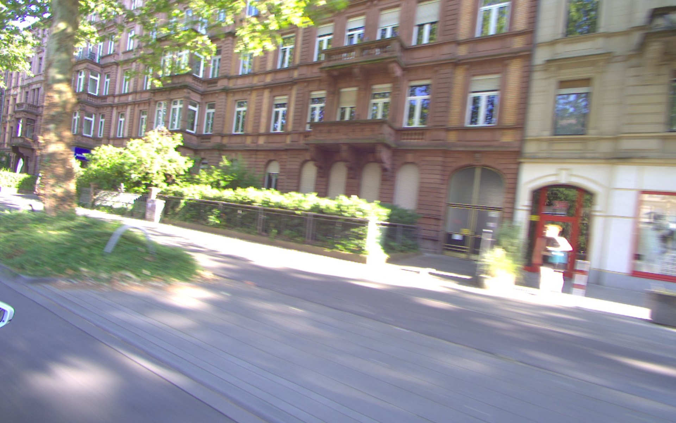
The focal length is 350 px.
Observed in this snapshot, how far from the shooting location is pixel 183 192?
15.7 metres

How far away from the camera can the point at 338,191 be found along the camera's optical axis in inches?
725

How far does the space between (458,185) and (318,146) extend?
7133mm

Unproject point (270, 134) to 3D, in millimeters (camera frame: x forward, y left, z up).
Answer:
(20999, 4165, 5000)

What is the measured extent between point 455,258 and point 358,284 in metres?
8.92

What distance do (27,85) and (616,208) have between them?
5735 centimetres

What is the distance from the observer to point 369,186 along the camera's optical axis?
1747 centimetres

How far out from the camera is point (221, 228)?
14.0 metres

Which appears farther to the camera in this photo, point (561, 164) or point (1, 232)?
point (561, 164)

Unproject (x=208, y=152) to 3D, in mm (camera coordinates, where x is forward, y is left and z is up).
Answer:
(23703, 8915, 4499)

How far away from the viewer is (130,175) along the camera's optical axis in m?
18.5

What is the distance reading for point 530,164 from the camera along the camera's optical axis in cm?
1372

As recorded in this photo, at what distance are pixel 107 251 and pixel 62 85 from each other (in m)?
4.33

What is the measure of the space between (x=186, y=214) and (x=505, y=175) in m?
13.7

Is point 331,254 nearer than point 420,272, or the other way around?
point 420,272

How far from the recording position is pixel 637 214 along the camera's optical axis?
38.8 ft

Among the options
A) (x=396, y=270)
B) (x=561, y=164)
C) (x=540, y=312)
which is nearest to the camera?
(x=540, y=312)

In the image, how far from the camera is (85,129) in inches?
1322

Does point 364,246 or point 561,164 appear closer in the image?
point 364,246

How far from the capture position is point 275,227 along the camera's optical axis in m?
13.0

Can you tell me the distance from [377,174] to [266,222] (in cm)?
652

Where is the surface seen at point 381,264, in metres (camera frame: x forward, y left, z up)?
(11.02, -1.34, -1.32)

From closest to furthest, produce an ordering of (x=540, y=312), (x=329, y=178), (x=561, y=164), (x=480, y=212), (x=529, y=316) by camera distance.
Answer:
1. (x=529, y=316)
2. (x=540, y=312)
3. (x=561, y=164)
4. (x=480, y=212)
5. (x=329, y=178)
